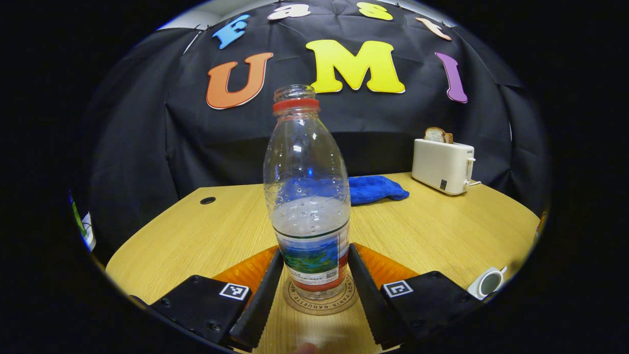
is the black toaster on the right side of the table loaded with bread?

The toaster is white, not black, and it does have bread in it.

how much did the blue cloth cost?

Can't tell from a photo.

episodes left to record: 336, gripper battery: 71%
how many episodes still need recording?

336 episodes

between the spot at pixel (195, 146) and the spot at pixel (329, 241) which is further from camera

That's the spot at pixel (195, 146).

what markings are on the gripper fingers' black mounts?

Each one has a small black and white square fiducial-style tag.

